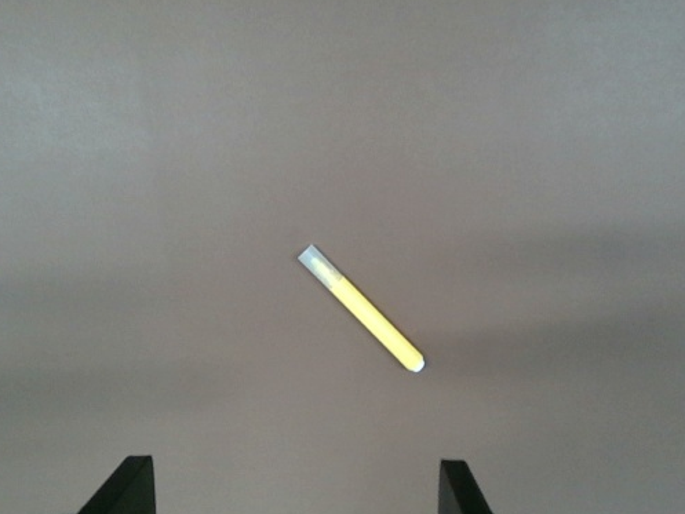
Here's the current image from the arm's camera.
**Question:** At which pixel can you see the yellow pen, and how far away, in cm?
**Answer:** (361, 312), 41.6 centimeters

